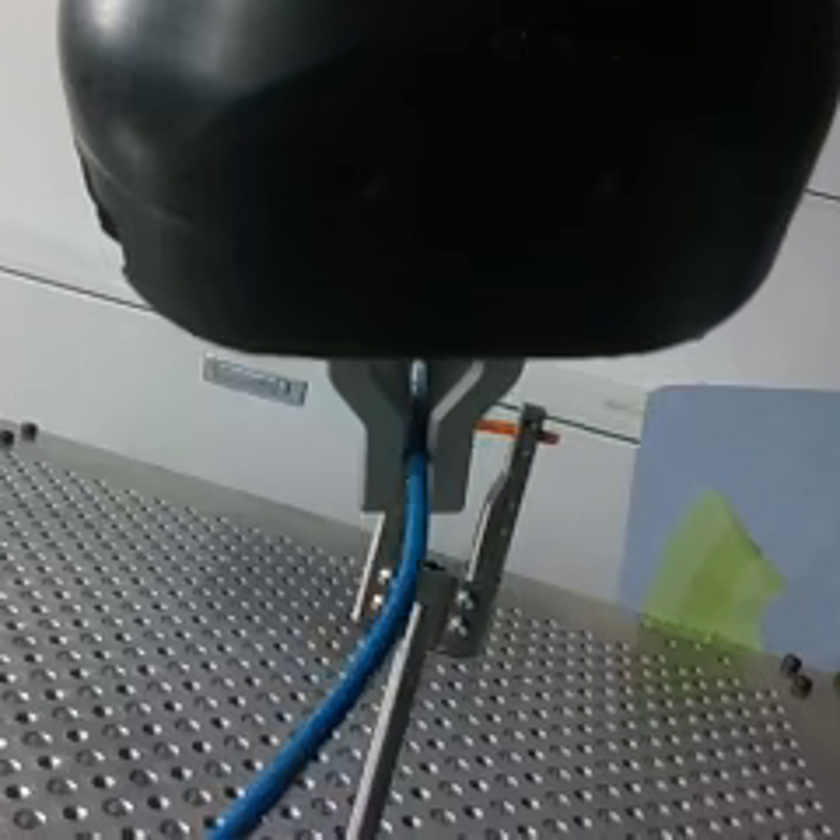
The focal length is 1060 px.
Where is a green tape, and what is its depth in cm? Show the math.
Location: (719, 586)
Edges: (700, 632), (738, 519)
Size in pixels = √((738 - 700)² + (632 - 519)²) = 119 px
Actual size ≈ 7.3 cm
Distance = focal length × actual size / size in pixels = 1060 × 7.3 / 119 = 65.0 cm
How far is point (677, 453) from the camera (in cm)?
98.7
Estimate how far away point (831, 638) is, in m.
0.806
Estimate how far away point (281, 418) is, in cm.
114.2
